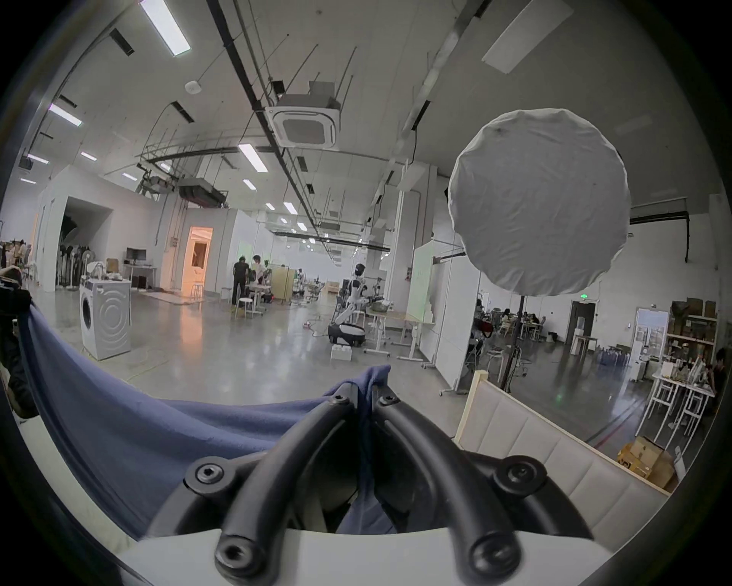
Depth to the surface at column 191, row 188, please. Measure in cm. 450.9 centimetres
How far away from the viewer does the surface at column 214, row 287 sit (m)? 5.820 metres
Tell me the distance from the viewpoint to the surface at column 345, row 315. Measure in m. 4.017 metres
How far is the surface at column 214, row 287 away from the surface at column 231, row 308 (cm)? 155.9 centimetres
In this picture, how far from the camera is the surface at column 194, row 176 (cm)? 489.2 centimetres
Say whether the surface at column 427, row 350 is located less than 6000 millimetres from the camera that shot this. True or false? true
